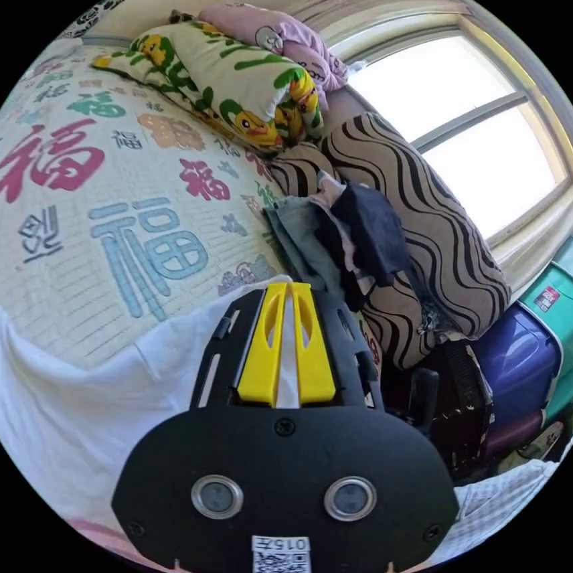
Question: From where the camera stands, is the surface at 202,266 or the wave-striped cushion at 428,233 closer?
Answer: Going with the surface at 202,266.

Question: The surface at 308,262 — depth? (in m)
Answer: It's 0.485 metres away.

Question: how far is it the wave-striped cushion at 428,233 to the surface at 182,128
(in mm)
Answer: They're about 985 millimetres apart.

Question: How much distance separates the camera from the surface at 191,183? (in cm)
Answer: It's about 35.3 centimetres away.

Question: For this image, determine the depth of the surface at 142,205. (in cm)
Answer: Close to 24.3 centimetres.

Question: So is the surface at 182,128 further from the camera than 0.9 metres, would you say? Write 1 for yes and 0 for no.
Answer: 0

